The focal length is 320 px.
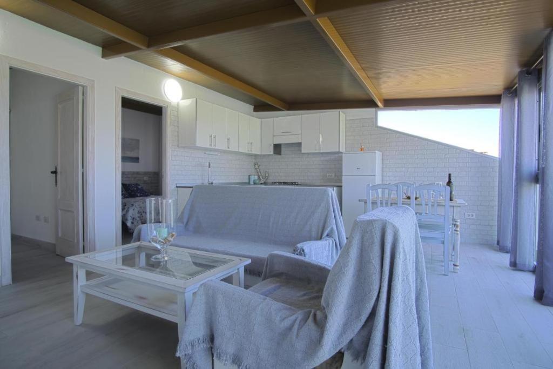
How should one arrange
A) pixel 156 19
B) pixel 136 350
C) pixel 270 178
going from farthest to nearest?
pixel 270 178 > pixel 156 19 > pixel 136 350

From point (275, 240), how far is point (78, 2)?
2.78m

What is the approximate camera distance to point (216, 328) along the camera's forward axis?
1.37m

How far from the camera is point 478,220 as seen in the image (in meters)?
5.25

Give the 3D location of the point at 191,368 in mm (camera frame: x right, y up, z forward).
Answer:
(-371, -802, 1403)

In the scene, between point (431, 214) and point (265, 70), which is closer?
point (431, 214)

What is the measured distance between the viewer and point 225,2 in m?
2.77

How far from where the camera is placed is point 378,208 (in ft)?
4.86

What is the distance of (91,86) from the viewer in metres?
3.85

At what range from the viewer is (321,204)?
293 centimetres

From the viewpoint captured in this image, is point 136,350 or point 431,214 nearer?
point 136,350

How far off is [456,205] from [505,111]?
6.76ft

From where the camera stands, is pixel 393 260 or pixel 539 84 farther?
pixel 539 84

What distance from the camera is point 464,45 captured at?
340 centimetres

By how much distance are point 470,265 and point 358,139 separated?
2.99m

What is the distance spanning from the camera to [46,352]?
1925 millimetres

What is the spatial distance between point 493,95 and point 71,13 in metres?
5.79

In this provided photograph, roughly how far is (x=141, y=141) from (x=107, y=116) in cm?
306

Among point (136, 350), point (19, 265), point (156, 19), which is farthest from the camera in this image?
point (19, 265)

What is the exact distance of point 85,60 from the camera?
12.4 ft

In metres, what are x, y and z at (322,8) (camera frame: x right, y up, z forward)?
(0.38, 1.45, 2.66)

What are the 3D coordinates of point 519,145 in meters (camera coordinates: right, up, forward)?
(2.80, 0.45, 3.71)

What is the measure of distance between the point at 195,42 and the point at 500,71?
3.81 metres
